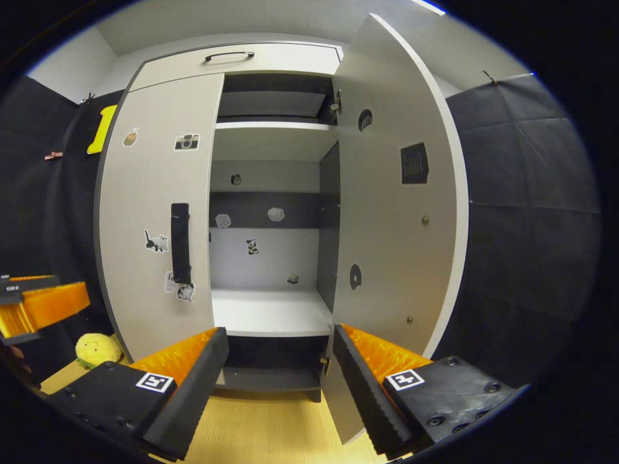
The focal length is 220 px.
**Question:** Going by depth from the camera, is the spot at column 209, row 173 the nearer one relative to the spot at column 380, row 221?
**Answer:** No.

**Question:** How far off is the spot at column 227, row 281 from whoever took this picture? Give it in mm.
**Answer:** Roughly 612 millimetres.

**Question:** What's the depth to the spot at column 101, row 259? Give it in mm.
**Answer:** Depth: 280 millimetres.

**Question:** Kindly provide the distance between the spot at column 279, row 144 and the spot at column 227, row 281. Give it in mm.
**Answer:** My estimate is 474 millimetres.

